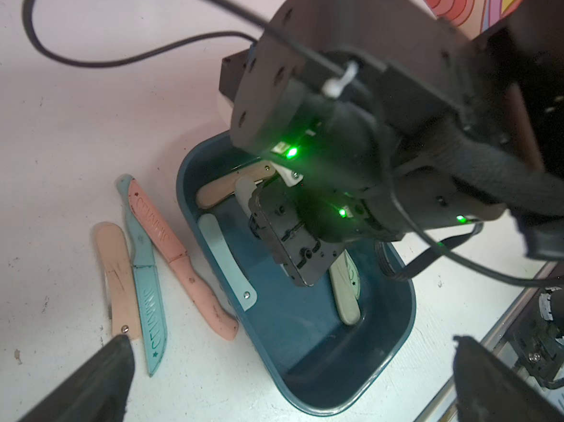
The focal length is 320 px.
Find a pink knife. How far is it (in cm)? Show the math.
Pixel: (222, 323)
Opposite edges: (128, 190), (233, 338)
Apparent size = √((233 - 128)² + (338 - 190)²) = 181 px
Actual size ≈ 16.2 cm
Distance from the camera = focal length × actual size / apparent size = 320 × 16.2 / 181 = 28.6 cm
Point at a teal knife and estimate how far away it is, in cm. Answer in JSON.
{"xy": [142, 263], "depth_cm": 28.7}
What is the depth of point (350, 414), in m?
0.305
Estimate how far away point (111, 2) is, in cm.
40.0
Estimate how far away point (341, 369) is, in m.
0.291
